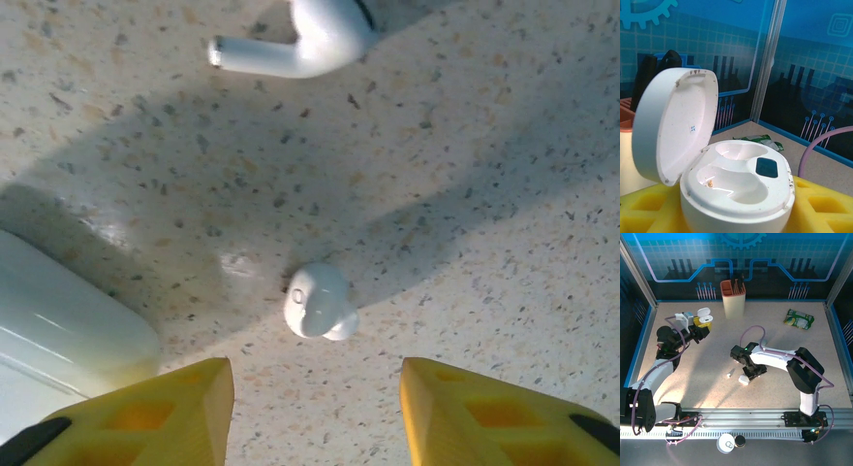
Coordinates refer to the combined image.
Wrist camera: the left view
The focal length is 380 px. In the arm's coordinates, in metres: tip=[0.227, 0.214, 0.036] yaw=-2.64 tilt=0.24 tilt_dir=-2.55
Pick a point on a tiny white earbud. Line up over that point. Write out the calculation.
Tiny white earbud: pixel (318, 302)
Spot straight below the gripper: (304, 341)
Gap right in the image ≈ 0.004 m
Gap up in the image ≈ 0.013 m
Image right, in the arm's axes = (cos(yaw), sin(yaw)) = (cos(-2.64), sin(-2.64)) = (-0.877, -0.481)
Image up, in the arm's axes = (-sin(yaw), cos(yaw)) = (0.481, -0.877)
Move = gap right × image right + gap up × image up = 0.004 × (-0.877, -0.481) + 0.013 × (0.481, -0.877) = (0.003, -0.013) m
New position = tip + move = (0.227, 0.214) + (0.003, -0.013) = (0.230, 0.201) m
Distance to move = √(0.003² + (-0.013)²) = 0.013 m
Lined up to begin with (within 0.02 m)? 0.013 < 0.02, so yes
